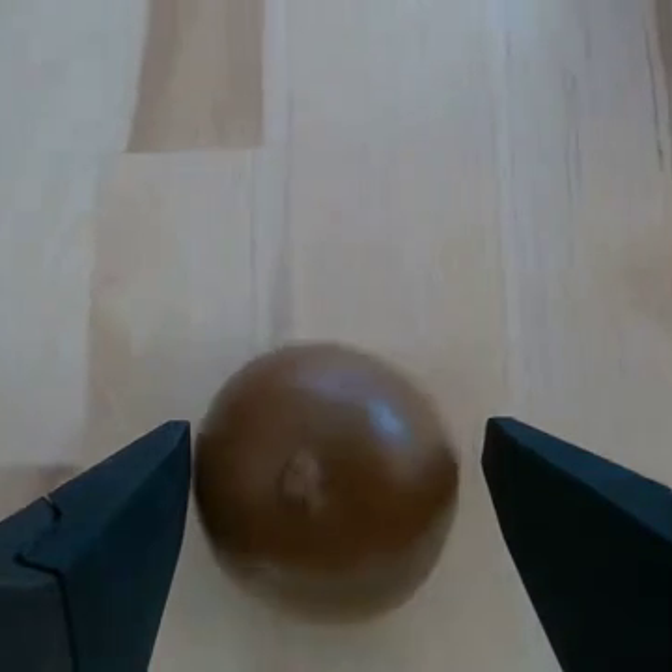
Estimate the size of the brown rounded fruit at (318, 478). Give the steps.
True size ≈ 4.2 cm
Edges: (197, 435), (450, 525)
Apparent size = √((450 - 197)² + (525 - 435)²) = 269 px
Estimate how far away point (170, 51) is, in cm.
13.8
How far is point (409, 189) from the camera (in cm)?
12.6
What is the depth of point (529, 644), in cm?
11.1
